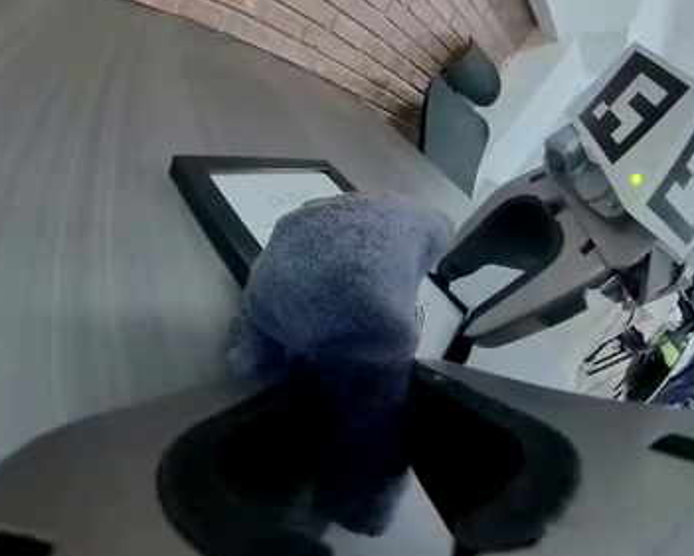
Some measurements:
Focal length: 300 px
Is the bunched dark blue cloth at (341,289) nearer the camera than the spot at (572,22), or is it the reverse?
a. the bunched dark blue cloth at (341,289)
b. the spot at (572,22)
a
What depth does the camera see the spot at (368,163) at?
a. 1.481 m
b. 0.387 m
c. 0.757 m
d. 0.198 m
b
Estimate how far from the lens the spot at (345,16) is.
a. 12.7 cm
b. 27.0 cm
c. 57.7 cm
c
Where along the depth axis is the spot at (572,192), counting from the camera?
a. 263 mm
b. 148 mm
b
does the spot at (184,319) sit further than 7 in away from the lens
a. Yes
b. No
b
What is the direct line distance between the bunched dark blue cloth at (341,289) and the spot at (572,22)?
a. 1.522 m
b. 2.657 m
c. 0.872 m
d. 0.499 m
a
